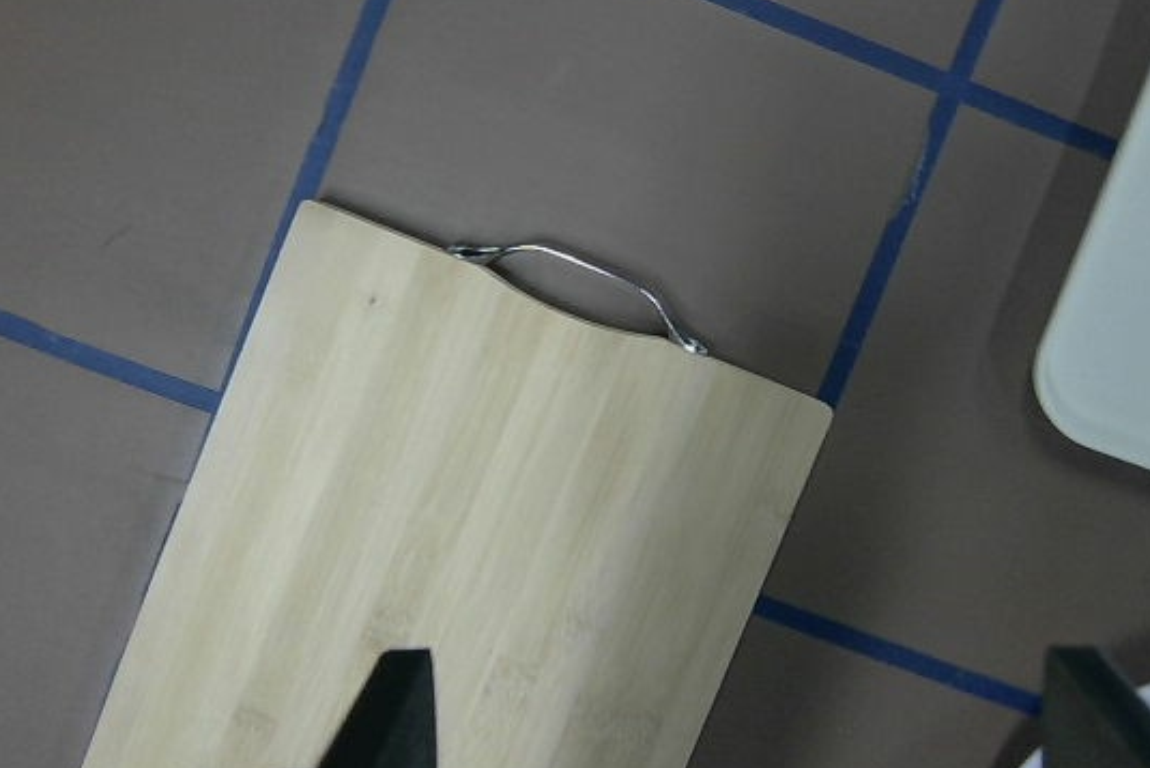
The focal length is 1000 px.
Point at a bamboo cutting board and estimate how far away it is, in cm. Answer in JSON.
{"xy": [491, 480], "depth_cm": 42.2}
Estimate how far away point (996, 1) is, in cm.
42.6
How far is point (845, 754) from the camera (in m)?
0.444
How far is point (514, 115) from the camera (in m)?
0.426
